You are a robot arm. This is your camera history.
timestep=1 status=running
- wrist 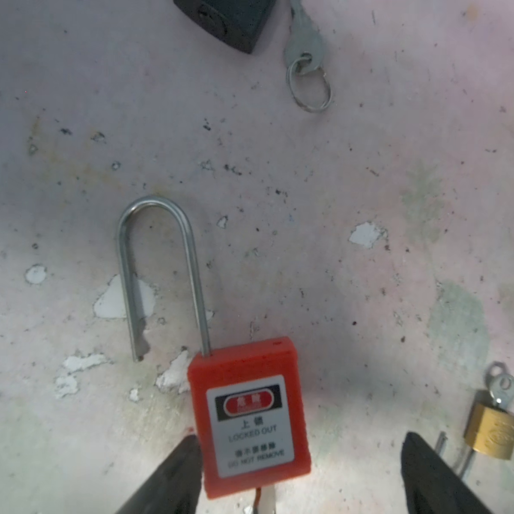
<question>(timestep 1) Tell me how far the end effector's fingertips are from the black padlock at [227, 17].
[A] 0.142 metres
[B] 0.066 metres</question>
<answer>[A] 0.142 metres</answer>
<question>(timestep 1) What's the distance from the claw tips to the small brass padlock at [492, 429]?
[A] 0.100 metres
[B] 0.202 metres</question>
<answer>[A] 0.100 metres</answer>
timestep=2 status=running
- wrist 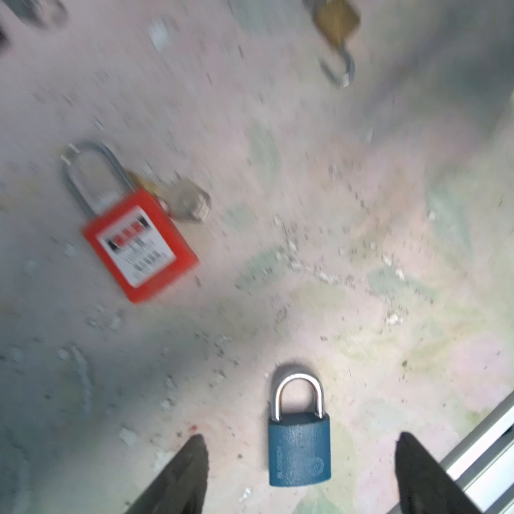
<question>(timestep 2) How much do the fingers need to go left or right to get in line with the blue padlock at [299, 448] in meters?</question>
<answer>Right 0.002 metres.</answer>
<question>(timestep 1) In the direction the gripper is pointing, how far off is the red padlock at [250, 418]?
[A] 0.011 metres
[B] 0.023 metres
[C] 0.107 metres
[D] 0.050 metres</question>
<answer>[A] 0.011 metres</answer>
